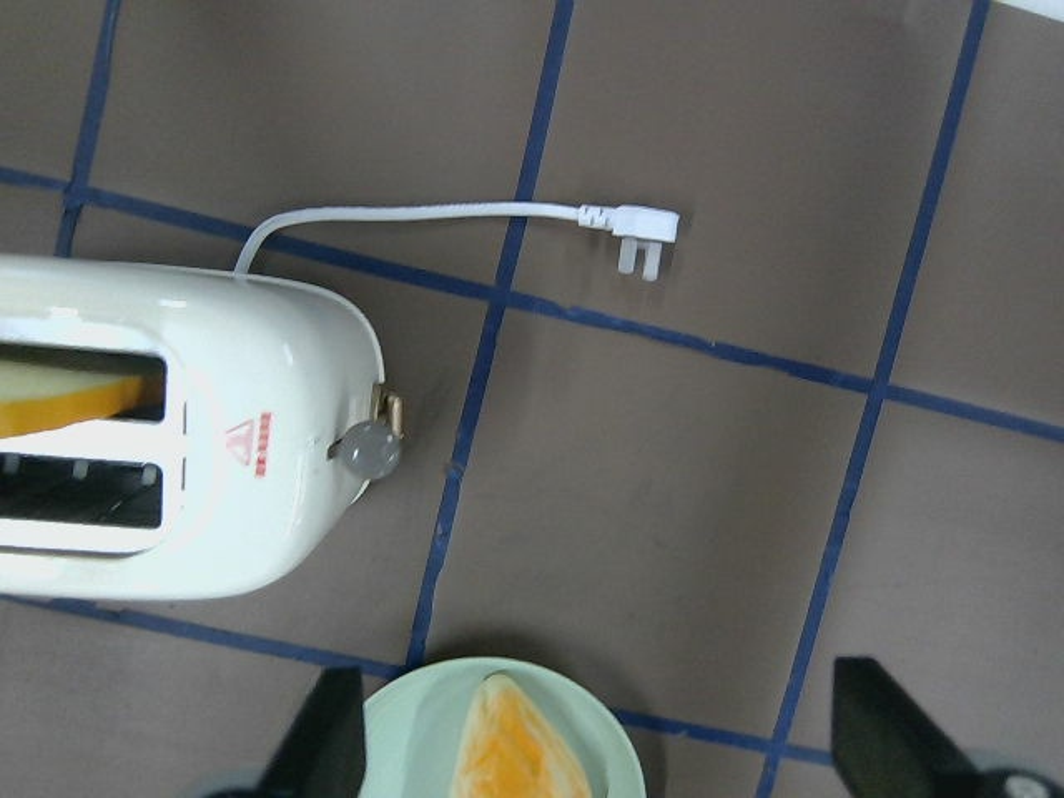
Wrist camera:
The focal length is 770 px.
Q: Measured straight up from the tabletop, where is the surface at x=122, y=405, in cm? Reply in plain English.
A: Its height is 15.6 cm.
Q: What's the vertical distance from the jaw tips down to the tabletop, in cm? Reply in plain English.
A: I'd estimate 30.2 cm.
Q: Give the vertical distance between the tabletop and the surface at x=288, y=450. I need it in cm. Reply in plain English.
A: Its height is 16.1 cm.
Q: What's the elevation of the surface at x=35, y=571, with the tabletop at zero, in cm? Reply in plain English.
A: Its height is 16.0 cm.
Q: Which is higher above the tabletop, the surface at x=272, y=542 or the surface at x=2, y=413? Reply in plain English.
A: The surface at x=2, y=413 is higher.
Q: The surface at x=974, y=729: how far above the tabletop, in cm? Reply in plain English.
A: Its height is 0.0 cm.
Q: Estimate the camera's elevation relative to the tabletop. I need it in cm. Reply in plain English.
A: It's 45.4 cm up.
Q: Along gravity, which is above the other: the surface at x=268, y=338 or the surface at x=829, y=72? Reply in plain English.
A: It's the surface at x=268, y=338.
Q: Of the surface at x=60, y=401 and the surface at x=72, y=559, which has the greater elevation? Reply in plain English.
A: It's the surface at x=60, y=401.
